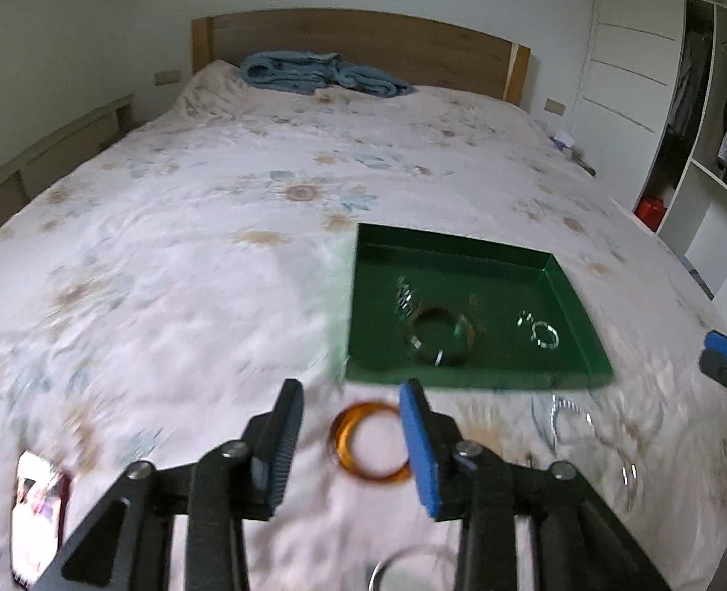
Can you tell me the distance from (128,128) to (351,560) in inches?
87.36

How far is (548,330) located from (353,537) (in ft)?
1.047

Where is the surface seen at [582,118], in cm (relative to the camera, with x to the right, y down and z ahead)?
(145.1, -116.9, 156.3)

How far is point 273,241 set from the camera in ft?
1.391

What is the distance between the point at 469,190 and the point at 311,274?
42.3cm

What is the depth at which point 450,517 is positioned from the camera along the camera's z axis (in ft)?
0.214

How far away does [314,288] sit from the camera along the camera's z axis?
1.194ft

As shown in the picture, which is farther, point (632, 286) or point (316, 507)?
point (632, 286)

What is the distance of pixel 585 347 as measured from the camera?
0.335 metres

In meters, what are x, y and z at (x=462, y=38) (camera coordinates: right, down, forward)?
(0.544, -1.380, 1.296)

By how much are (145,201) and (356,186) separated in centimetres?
39.9

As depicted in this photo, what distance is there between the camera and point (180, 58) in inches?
49.16

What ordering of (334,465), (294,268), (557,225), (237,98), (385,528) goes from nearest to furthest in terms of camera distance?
(385,528), (334,465), (294,268), (557,225), (237,98)

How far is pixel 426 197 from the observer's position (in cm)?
57.6

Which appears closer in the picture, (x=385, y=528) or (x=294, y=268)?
(x=385, y=528)

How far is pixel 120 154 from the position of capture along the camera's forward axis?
2.197 ft

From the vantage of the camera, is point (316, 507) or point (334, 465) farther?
point (334, 465)

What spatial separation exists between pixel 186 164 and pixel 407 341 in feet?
2.154

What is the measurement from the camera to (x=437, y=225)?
1.645 ft

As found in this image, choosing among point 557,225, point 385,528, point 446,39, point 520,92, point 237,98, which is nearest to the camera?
point 385,528

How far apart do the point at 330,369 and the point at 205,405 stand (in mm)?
117

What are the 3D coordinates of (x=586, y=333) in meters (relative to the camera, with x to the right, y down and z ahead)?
(0.281, 0.046, 0.339)

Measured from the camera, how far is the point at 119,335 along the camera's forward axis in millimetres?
280
